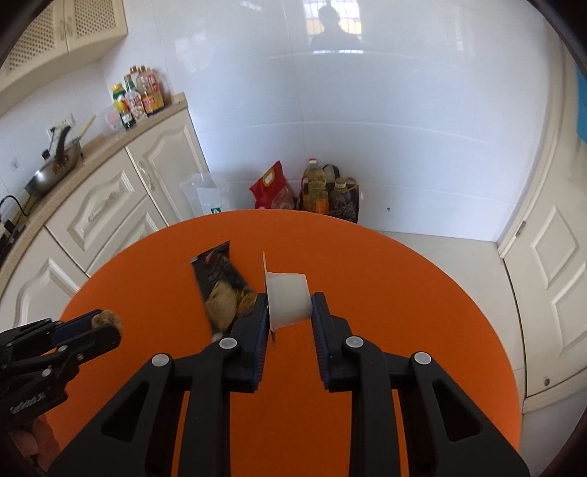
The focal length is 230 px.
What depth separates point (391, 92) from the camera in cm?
67.0

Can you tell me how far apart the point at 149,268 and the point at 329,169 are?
89.7 cm

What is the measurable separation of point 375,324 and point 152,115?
3.685 ft

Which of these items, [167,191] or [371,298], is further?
[167,191]

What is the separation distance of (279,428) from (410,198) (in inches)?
44.33

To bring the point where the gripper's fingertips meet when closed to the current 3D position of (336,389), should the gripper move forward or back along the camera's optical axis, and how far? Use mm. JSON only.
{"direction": "back", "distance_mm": 67}

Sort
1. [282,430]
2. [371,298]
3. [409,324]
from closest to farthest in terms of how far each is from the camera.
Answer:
1. [282,430]
2. [409,324]
3. [371,298]

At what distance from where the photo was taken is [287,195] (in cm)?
108.9

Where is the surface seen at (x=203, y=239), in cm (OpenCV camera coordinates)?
(-10.3, -0.2, 26.5)

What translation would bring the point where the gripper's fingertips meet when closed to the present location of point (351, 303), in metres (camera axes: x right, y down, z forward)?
(0.052, 0.015, 0.052)

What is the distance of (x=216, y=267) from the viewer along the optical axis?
213 mm

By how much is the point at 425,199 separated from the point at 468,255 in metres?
0.434

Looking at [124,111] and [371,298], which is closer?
[371,298]

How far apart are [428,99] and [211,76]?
91.4cm

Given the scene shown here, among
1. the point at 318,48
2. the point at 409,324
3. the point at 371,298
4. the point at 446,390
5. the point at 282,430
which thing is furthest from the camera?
the point at 318,48

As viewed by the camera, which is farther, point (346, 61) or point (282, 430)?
point (346, 61)

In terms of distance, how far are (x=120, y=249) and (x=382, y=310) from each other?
867 millimetres

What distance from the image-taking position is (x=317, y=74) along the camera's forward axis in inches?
27.50

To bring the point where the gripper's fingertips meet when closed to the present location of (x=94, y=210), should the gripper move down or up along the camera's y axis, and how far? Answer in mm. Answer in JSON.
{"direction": "up", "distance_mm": 142}

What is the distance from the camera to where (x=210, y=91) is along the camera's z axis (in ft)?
2.692

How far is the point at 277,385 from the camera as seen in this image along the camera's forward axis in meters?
0.142

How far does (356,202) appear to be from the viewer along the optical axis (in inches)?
38.11

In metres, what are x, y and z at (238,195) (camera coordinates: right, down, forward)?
(-0.278, -0.260, 1.246)

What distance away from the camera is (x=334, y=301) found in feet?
0.607

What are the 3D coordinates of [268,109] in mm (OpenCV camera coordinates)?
(-83, -569, 853)

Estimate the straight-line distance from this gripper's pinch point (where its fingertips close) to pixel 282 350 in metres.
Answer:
0.057

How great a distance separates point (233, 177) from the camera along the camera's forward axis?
3.827 ft
